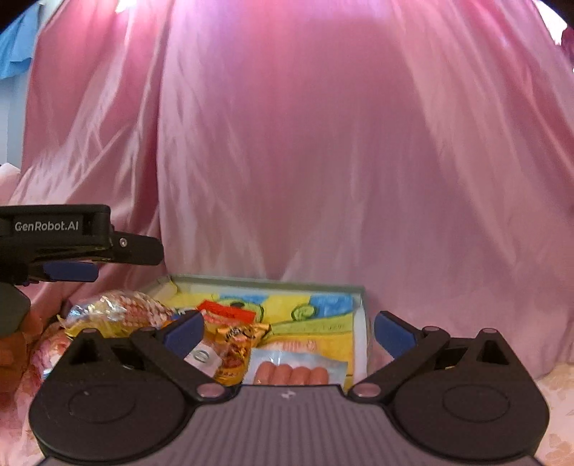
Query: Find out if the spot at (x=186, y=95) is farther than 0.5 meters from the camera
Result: no
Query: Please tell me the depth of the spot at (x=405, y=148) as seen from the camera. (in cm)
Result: Its depth is about 36.7 centimeters.
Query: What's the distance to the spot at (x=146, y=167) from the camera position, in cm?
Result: About 39.9 centimeters from the camera.
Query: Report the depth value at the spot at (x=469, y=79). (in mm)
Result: The depth is 254 millimeters.
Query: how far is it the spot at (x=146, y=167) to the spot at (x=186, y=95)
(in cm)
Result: 14.4 centimeters or so.
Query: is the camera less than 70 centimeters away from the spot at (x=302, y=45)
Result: yes
